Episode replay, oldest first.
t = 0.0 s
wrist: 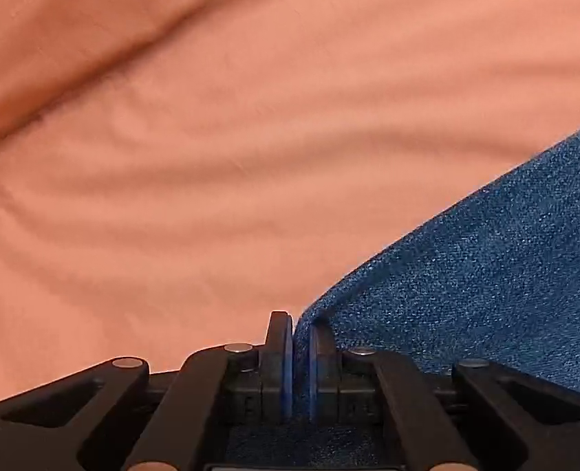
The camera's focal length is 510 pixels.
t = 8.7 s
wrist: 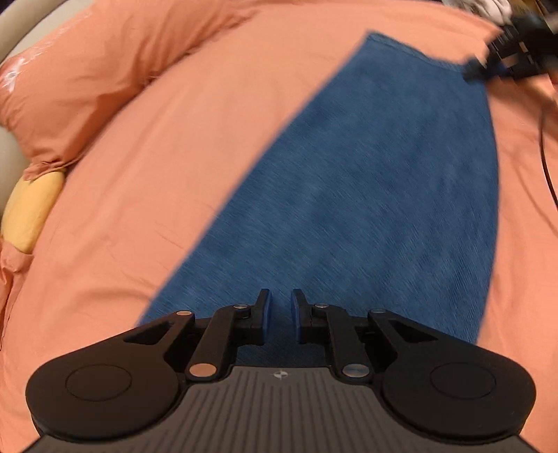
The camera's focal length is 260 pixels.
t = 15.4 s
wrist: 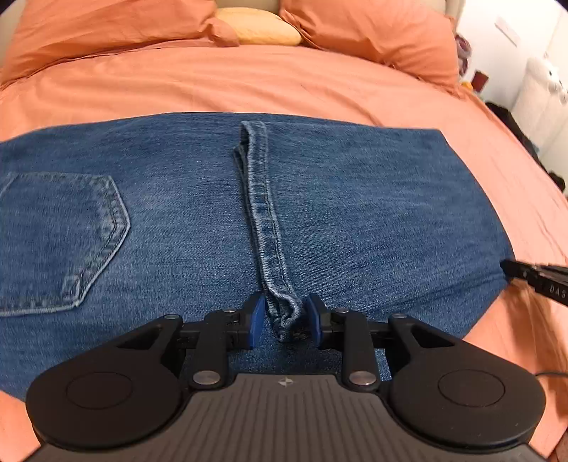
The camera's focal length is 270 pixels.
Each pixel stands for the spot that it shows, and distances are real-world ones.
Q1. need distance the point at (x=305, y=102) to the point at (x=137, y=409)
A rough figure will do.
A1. roughly 355 mm

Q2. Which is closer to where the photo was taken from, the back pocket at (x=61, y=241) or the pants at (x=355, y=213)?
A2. the back pocket

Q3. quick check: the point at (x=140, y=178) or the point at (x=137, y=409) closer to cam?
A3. the point at (x=137, y=409)

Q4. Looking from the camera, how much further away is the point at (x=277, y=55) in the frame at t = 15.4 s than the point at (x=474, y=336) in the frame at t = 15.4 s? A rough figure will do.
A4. roughly 269 mm

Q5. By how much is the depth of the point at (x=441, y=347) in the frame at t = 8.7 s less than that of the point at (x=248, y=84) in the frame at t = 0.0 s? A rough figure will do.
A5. 349 mm

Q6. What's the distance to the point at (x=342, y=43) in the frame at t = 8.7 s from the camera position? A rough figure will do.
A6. roughly 289 mm

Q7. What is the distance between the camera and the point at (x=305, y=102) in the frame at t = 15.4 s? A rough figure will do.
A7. roughly 318 mm

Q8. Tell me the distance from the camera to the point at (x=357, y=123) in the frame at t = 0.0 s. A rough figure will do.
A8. roughly 336 mm

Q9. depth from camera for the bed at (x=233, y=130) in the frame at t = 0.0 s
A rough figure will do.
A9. roughly 384 mm

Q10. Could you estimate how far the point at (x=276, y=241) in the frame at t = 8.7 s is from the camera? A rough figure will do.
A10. roughly 176 mm

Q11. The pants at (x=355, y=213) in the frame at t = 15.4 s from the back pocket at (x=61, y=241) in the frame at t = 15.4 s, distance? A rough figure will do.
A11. roughly 214 mm

